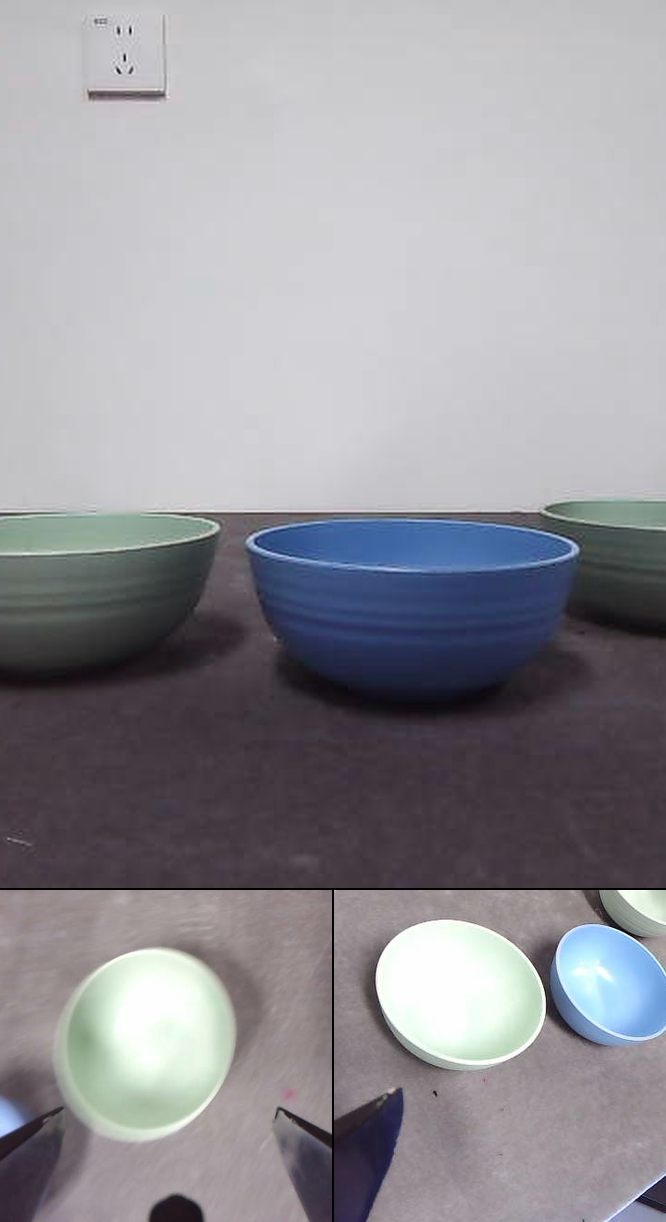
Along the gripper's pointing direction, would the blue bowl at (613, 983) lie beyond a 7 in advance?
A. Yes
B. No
A. Yes

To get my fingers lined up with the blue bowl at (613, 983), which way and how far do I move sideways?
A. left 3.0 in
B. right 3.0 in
B. right 3.0 in

